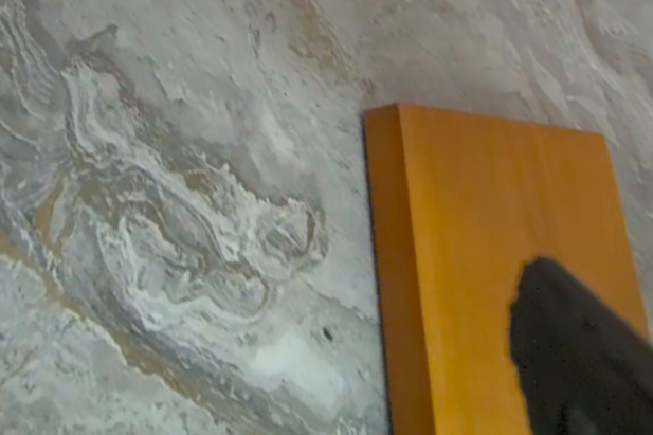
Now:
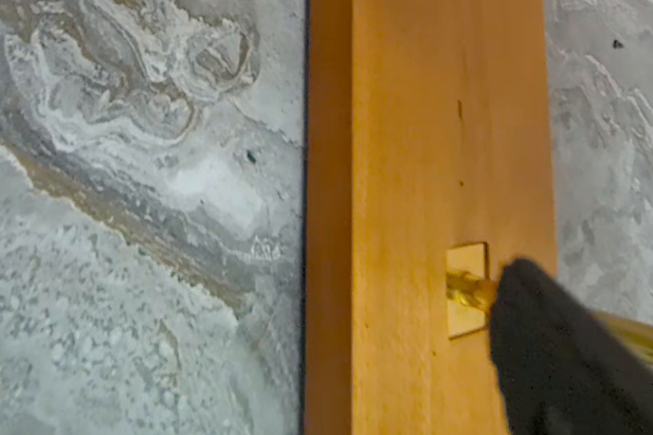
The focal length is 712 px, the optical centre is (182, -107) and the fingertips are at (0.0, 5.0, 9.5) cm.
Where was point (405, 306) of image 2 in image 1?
out of view
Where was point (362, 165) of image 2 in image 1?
[435, 340]
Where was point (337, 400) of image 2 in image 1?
out of view
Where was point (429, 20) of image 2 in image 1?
[488, 189]
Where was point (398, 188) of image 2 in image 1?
[477, 364]
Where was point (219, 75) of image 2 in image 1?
[290, 253]
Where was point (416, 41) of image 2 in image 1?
[477, 211]
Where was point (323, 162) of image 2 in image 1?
[398, 339]
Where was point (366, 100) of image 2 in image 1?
[432, 272]
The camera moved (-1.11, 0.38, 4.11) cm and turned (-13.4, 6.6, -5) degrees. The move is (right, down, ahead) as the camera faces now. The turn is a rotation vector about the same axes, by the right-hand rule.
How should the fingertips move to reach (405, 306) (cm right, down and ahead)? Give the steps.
Same point in image 1: out of view, so can't triangulate
Depth ≈ 21.3 cm
Right of the camera ≈ 6.7 cm
Down from the camera ≈ 11.6 cm
Offset = (right, down, depth) - fingertips = (6.7, 11.6, 21.3) - (0.0, 5.0, 9.5) = (6.7, 6.6, 11.8) cm
Between the fingers? no
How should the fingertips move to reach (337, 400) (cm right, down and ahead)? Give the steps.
Same point in image 1: out of view, so can't triangulate
Depth ≈ 19.7 cm
Right of the camera ≈ 4.3 cm
Down from the camera ≈ 13.1 cm
Offset = (right, down, depth) - fingertips = (4.3, 13.1, 19.7) - (0.0, 5.0, 9.5) = (4.3, 8.1, 10.2) cm
Between the fingers? no
